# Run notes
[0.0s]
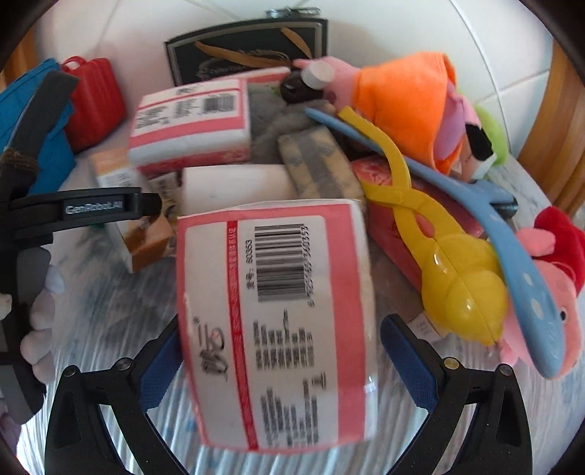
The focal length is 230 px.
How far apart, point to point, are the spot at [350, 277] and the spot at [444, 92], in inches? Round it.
They're about 7 in apart.
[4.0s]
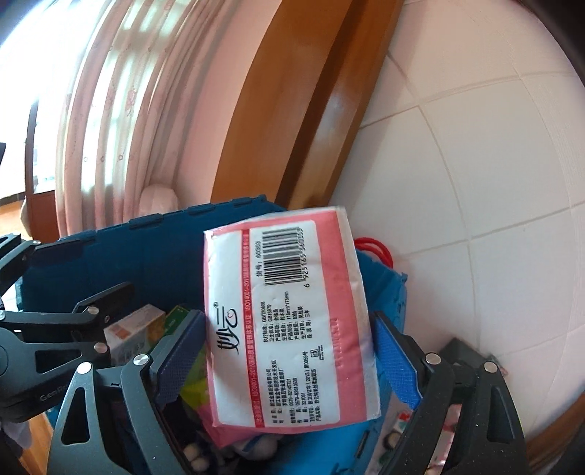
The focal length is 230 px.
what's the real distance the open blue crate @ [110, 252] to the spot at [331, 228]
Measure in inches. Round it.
11 in or so.
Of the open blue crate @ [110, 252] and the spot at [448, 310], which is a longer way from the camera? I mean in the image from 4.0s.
The spot at [448, 310], I'd say.
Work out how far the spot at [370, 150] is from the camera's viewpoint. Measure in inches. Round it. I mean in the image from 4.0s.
That's 24 in.
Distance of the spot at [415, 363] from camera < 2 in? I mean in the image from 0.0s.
Nope.
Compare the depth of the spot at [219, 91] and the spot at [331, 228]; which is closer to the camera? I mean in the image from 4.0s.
the spot at [331, 228]
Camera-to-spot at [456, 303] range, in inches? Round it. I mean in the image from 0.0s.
Its depth is about 3 in.
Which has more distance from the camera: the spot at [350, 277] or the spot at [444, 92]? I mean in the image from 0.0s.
The spot at [444, 92], it's more distant.
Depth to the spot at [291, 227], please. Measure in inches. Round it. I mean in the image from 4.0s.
The depth is 5 in.
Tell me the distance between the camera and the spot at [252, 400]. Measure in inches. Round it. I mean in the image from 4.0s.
Around 4 in.
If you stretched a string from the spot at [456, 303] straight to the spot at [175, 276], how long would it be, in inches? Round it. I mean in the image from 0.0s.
8 in or so.
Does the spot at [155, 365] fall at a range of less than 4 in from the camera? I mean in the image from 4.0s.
Yep.
